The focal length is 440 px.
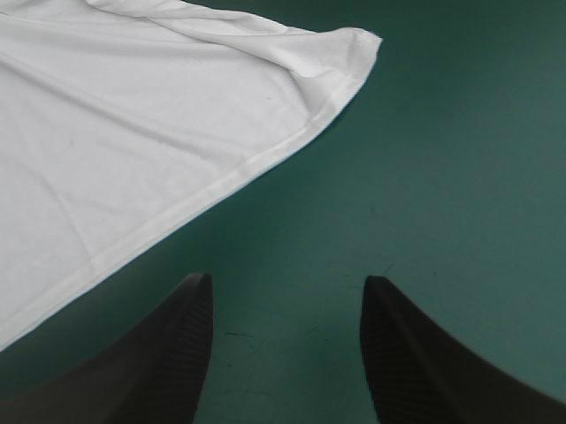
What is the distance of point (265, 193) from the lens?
0.409 meters

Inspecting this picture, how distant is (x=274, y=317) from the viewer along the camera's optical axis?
1.228 ft

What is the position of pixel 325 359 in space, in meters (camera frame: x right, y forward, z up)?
(0.035, 0.360, -0.139)

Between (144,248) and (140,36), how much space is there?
9.20 inches

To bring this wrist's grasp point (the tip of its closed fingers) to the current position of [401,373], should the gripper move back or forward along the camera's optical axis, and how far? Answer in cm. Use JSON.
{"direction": "back", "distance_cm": 3.4}

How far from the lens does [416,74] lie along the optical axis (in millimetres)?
431

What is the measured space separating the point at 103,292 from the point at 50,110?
203 millimetres

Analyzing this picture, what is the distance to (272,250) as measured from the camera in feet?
1.285

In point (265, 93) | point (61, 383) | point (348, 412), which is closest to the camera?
point (61, 383)

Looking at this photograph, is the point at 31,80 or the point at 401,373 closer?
the point at 401,373

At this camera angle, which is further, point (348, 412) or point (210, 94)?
point (210, 94)

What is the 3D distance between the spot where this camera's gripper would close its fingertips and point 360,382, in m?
0.268

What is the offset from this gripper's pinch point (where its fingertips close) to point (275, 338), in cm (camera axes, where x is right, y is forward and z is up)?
(-0.7, 24.7, -9.2)

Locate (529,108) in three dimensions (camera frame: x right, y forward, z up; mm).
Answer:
(229, 408, 77)

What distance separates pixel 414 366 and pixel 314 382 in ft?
0.992

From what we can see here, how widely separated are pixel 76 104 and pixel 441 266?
39.1cm

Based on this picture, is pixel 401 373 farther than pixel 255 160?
No

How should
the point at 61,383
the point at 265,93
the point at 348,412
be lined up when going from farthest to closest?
the point at 265,93, the point at 348,412, the point at 61,383

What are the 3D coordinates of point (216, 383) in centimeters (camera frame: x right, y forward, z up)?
(-5.4, 36.3, -15.9)

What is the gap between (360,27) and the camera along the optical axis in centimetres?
45.4

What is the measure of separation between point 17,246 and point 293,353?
0.908 ft

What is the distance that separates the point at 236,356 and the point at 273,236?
0.106m

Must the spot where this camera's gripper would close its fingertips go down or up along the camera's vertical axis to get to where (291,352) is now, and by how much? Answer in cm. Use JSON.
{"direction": "down", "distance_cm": 10.2}

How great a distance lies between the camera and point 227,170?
41.9 centimetres

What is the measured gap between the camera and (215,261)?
0.394m

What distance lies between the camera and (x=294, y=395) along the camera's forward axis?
1.164ft

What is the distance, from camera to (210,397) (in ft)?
1.182
